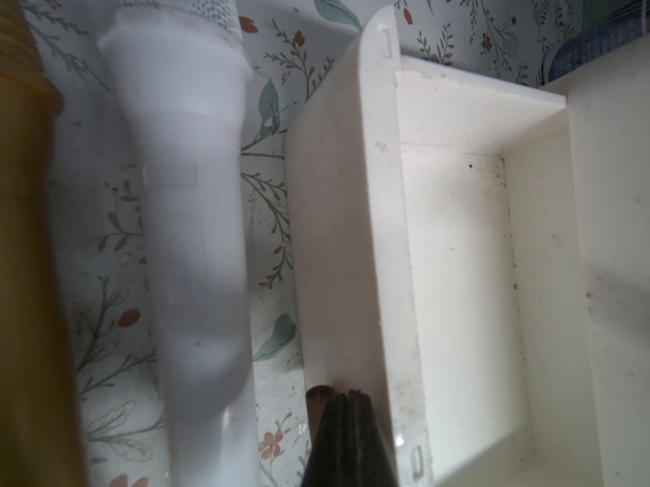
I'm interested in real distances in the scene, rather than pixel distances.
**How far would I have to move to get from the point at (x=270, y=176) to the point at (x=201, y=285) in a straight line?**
67 mm.

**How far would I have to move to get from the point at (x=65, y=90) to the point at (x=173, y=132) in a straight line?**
55 mm.

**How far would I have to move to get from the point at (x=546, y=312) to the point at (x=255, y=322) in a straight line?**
196 mm.

